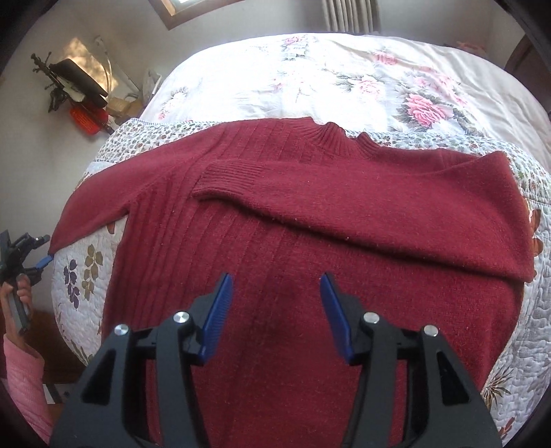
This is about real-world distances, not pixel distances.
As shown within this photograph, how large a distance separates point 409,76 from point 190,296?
30.99 inches

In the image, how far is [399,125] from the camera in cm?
40.8

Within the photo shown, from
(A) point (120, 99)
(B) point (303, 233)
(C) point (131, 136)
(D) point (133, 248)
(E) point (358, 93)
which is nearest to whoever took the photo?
(B) point (303, 233)

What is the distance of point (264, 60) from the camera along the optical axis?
2.193ft

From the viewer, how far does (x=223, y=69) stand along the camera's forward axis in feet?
2.378

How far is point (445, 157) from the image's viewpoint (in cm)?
20.4

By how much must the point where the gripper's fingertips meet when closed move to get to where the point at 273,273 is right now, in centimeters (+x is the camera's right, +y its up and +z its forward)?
(-0.3, 0.2, 2.4)

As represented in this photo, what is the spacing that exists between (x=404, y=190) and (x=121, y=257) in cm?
34.6

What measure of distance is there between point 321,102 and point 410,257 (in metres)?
0.511

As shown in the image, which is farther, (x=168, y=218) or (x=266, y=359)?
(x=168, y=218)

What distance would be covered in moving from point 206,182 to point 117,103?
2560 mm

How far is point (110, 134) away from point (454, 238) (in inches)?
101.39

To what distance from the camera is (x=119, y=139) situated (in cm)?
41.0

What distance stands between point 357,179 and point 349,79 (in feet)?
1.724

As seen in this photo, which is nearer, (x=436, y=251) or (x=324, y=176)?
(x=436, y=251)

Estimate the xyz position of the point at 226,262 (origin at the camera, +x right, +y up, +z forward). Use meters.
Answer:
(-0.040, -0.029, 0.166)

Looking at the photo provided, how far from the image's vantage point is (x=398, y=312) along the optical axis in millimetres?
120

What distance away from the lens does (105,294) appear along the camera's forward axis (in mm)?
226

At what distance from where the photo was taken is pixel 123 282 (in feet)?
0.692

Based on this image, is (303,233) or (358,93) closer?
(303,233)

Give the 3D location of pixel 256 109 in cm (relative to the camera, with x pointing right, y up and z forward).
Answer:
(-6.1, 35.7, 57.5)

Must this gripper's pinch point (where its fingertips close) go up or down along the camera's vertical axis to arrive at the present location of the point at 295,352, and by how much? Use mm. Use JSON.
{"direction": "down", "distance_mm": 50}

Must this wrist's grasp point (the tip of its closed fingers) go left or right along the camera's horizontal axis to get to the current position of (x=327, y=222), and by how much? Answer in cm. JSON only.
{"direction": "right", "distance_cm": 3.8}

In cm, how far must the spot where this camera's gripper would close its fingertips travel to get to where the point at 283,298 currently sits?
2.1

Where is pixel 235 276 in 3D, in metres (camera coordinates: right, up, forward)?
(-0.032, -0.039, 0.159)

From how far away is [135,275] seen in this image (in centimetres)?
21.4

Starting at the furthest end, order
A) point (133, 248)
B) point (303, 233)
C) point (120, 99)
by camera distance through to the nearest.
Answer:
1. point (120, 99)
2. point (133, 248)
3. point (303, 233)
